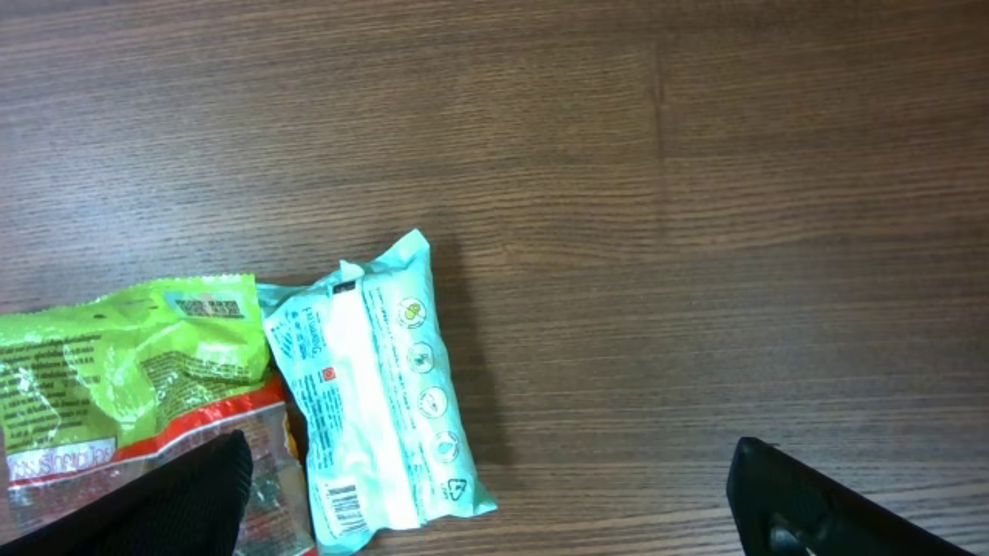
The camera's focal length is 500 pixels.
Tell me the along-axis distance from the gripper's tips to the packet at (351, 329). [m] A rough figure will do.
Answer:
0.11 m
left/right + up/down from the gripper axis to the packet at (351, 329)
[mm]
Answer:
58 mm left and 35 mm down
